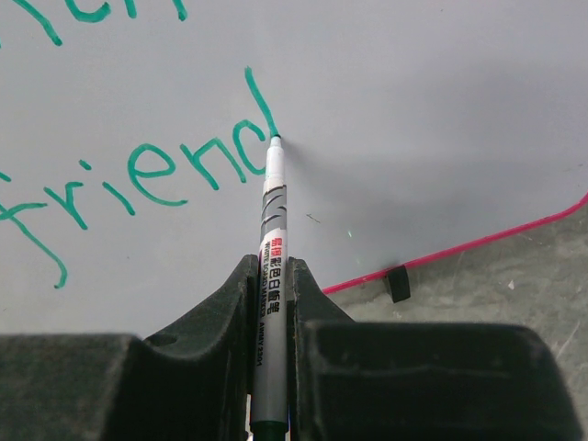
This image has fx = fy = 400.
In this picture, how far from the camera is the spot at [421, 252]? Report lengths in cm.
25.8 centimeters
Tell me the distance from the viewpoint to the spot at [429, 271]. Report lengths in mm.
290 millimeters
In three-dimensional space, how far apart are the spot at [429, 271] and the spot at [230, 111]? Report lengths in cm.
19.1 centimeters
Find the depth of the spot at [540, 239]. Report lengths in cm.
28.9 centimeters
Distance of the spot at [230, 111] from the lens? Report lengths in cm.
17.5 centimeters
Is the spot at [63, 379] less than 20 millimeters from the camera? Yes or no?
no
